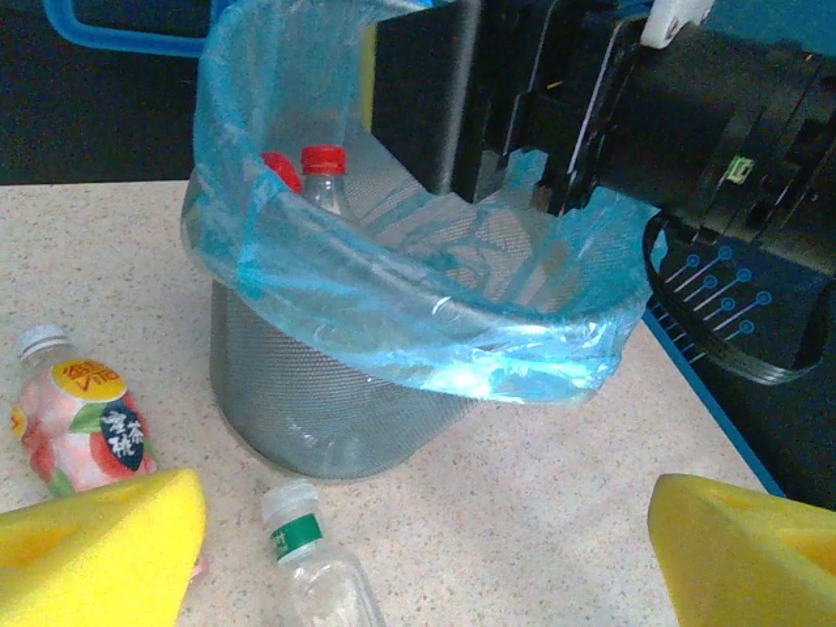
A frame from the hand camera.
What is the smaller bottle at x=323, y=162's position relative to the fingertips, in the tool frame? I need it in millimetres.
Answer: left: 68 millimeters, up: 9 millimeters, forward: 272 millimeters
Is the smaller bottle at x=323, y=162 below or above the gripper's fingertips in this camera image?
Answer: above
